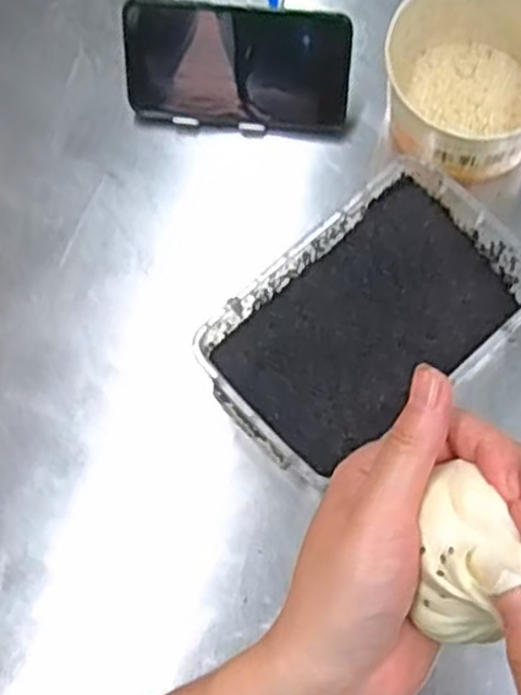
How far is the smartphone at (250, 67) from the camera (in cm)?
59.7
